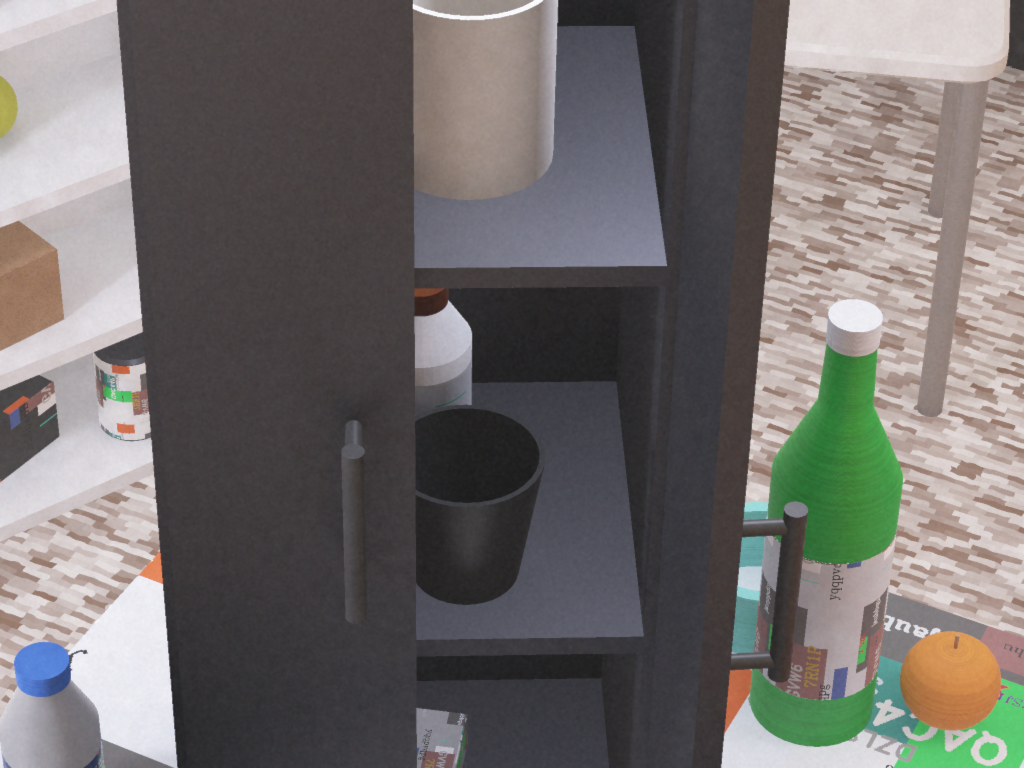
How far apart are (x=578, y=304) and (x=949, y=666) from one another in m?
0.34

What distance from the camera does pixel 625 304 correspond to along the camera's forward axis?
156.4 cm

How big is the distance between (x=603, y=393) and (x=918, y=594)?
1371 mm

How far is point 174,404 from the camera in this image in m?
1.35

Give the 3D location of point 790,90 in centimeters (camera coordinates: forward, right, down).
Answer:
(366.2, 35.3, -37.2)

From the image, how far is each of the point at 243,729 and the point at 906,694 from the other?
18.30 inches

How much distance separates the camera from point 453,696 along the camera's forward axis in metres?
1.77

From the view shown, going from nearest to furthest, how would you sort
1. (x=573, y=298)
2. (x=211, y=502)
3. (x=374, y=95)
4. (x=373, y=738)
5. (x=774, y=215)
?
(x=374, y=95)
(x=211, y=502)
(x=373, y=738)
(x=573, y=298)
(x=774, y=215)

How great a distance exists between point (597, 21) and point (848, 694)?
0.47 metres

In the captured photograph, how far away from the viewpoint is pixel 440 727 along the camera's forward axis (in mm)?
1707

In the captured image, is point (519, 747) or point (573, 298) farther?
point (519, 747)

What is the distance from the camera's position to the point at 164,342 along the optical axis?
1323mm

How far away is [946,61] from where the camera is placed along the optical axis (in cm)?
287.0

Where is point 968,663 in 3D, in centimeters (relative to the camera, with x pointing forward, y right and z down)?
(173.6, 27.5, 16.8)

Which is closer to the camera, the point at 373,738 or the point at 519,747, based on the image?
the point at 373,738

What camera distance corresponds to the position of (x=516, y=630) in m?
1.47

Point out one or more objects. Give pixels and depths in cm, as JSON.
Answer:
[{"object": "cup", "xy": [472, 471], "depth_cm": 150.9}, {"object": "mug", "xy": [483, 95], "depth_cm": 132.8}]

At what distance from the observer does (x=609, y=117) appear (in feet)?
4.66
